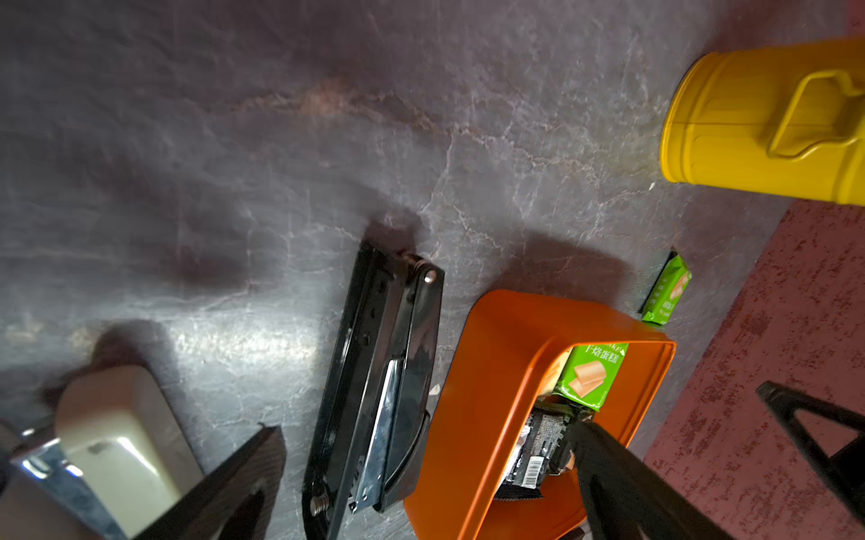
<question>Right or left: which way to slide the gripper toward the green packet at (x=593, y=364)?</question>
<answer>right</answer>
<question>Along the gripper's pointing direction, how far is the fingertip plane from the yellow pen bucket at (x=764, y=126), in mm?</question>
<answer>144</answer>
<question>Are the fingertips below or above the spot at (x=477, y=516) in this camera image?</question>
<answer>Above.</answer>
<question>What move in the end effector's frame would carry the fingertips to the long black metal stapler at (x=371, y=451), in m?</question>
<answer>left: 0.030, down: 0.063, forward: 0.038</answer>
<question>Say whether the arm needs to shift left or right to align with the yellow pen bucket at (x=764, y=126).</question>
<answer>right</answer>
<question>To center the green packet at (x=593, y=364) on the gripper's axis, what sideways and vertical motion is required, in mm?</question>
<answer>right: 137, down: 93</answer>
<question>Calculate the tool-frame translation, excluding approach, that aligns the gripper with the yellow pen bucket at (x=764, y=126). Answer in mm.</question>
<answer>right: 210, up: 76</answer>
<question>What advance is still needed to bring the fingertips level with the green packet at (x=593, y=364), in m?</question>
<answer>0.129</answer>
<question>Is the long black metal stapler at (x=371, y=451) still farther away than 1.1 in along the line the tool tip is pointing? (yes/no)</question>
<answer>Yes.</answer>
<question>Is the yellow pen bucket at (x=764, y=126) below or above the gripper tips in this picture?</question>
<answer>Above.</answer>
